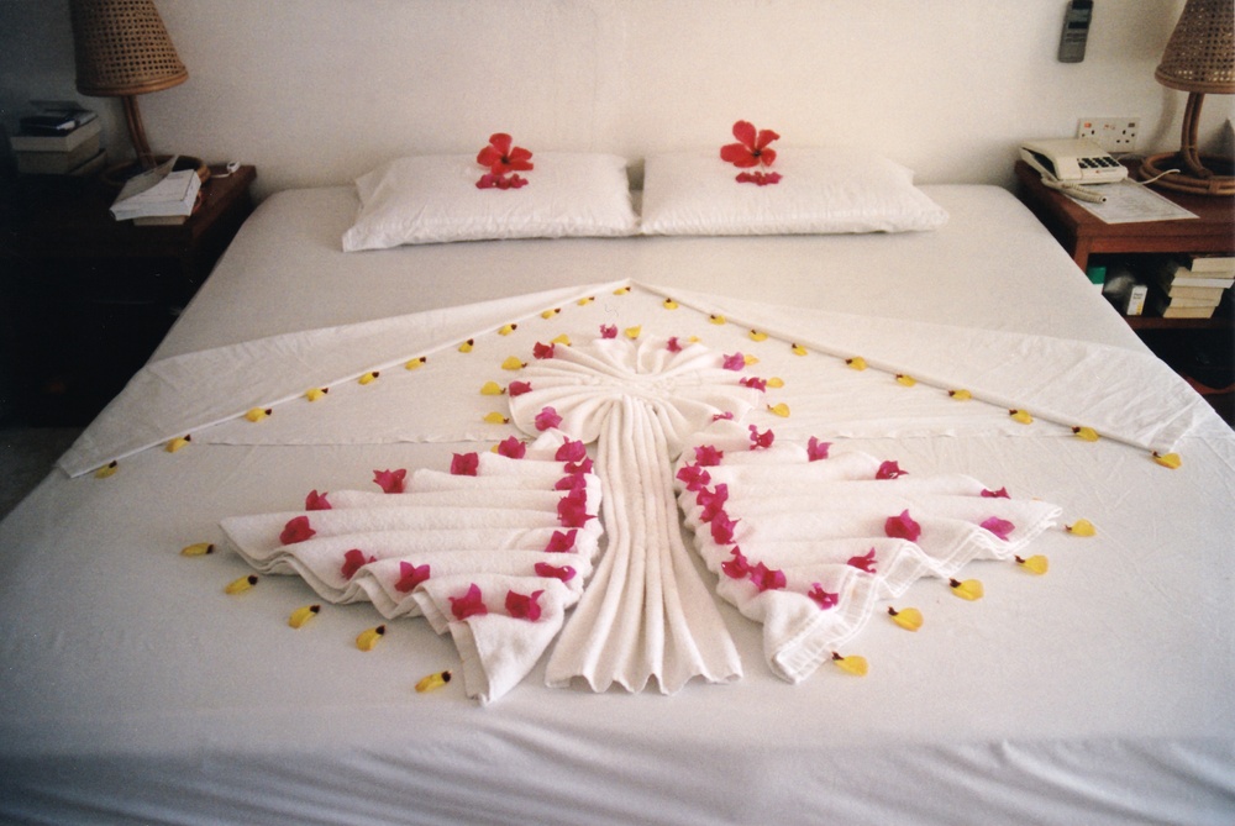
Question: Guess how far the book near 56,140 is from the lens. Answer in a sentence.
Answer: Its depth is about 3.10 m.

Question: Guess how far the white pillow near 788,199 is from the lens. Answer in a sentence.
Answer: Its depth is about 3.02 m.

Question: Guess how far the telephone handset near 1073,166 is from the lens. Answer in a sentence.
Answer: Its depth is about 3.11 m.

Question: Guess how far the lamp base near 137,168 is from the lens. Answer in a sentence.
Answer: Its depth is about 3.23 m.

Question: Guess how far the stack of book near 58,141 is from the lens. Answer in a sentence.
Answer: Its depth is about 3.10 m.

Question: Guess how far the surface at 408,543 is from the lens. Answer in a sentence.
Answer: Its depth is about 2.18 m.

